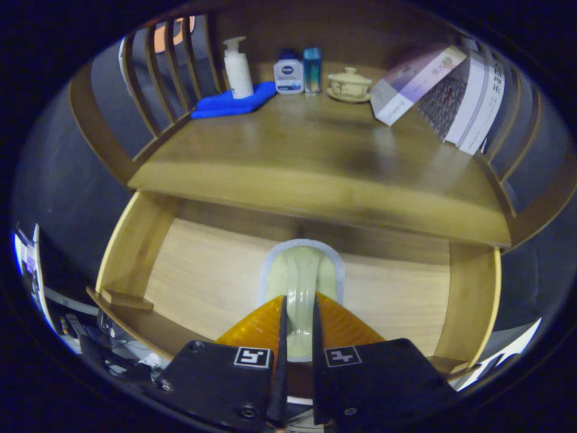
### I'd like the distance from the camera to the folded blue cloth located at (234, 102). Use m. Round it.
0.28 metres

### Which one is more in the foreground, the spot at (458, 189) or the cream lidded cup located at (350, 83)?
the spot at (458, 189)

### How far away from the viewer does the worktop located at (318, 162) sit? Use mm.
194 millimetres

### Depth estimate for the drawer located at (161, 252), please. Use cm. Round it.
28 centimetres

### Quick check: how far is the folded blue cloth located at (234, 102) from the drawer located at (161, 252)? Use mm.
328 millimetres

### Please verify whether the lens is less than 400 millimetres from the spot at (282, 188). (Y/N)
Y

